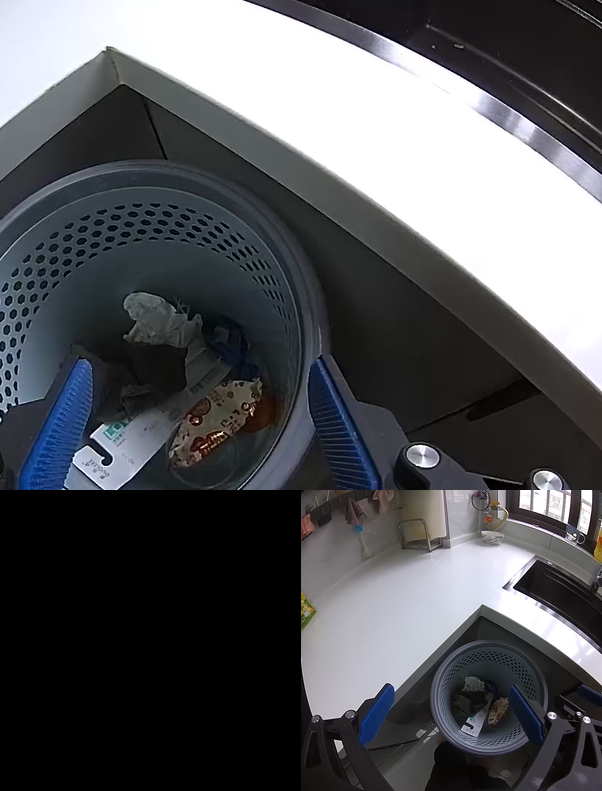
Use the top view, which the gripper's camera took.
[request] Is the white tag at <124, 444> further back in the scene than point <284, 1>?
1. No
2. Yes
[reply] 2.
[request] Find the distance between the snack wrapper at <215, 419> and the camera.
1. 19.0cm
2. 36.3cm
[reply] 2.
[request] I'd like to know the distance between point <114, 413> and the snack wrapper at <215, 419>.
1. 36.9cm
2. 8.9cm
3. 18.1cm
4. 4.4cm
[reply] 2.
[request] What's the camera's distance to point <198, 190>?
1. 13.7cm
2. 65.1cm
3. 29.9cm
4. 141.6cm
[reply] 3.
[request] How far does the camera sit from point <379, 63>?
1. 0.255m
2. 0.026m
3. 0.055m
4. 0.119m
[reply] 1.
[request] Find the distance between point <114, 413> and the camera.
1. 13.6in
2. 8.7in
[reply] 1.
